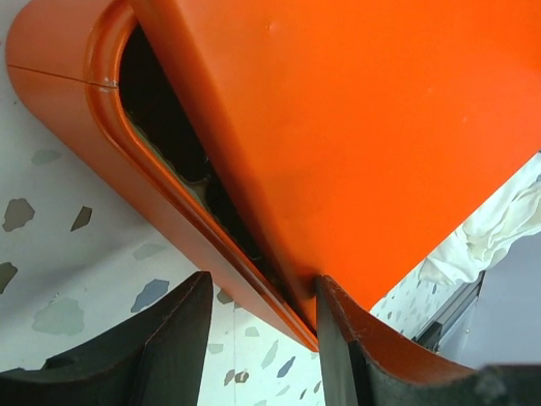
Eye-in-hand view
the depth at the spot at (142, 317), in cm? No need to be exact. 10
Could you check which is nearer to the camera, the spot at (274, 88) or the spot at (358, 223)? spot at (274, 88)
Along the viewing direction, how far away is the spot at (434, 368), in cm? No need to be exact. 6
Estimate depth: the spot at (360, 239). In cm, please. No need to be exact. 15
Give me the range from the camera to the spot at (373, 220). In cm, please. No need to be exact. 15
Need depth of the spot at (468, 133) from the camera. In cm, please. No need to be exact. 16
